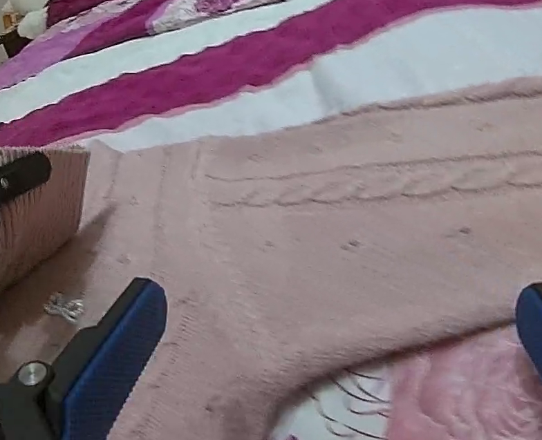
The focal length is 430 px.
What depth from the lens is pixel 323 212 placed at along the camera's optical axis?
0.699ft

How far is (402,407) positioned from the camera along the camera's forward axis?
12.9 centimetres

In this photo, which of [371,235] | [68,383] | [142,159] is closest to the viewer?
[68,383]

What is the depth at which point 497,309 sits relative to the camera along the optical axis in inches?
5.17

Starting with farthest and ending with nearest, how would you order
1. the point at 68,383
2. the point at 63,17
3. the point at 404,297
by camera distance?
1. the point at 63,17
2. the point at 404,297
3. the point at 68,383

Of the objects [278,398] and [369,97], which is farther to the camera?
[369,97]

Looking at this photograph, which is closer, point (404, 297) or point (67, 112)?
point (404, 297)

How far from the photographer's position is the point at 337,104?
0.896 feet

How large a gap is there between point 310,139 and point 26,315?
215mm

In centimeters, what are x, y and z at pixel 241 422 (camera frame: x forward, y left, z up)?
(14.9, 1.3, -7.7)

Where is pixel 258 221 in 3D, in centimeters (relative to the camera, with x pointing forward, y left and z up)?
(22.7, 0.7, -0.1)

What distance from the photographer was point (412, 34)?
294 mm

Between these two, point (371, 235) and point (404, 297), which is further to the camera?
point (371, 235)

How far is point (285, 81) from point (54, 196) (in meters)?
0.205

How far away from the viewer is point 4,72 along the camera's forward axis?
3.303 feet

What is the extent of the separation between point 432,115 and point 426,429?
166 millimetres

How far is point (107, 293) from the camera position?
0.227 m

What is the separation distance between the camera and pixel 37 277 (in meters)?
0.258

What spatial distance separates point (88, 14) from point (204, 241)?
138.3cm

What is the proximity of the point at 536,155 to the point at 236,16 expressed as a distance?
527 mm

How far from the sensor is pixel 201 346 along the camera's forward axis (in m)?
0.179

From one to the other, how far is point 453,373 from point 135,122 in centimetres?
35.8

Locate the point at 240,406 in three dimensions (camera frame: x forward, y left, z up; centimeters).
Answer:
(15.2, 1.4, -7.1)
